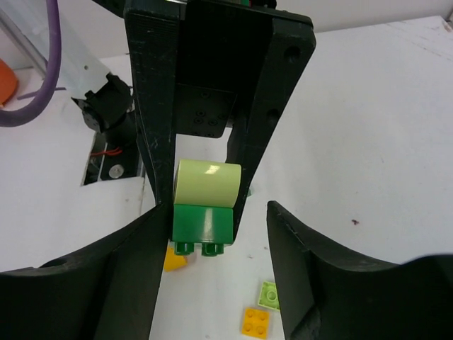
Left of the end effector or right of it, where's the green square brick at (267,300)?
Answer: right
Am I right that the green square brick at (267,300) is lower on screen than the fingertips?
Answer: yes
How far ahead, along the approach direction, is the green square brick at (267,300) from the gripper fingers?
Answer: around 2.4 cm
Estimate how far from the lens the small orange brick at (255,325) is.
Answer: around 35.3 cm
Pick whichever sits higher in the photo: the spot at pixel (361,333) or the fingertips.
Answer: the fingertips
